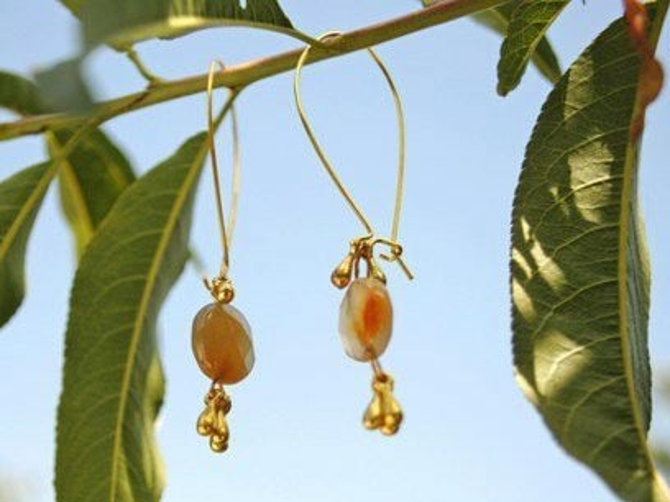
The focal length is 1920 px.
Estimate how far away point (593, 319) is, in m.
0.27
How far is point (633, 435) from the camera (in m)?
0.25
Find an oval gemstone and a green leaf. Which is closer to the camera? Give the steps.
Oval gemstone: at (365, 319), depth ≈ 30.4 cm
Green leaf: at (120, 396), depth ≈ 33.8 cm
Compare the depths: 30.4 < 33.8
Closer: oval gemstone
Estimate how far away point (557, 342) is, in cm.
26.8
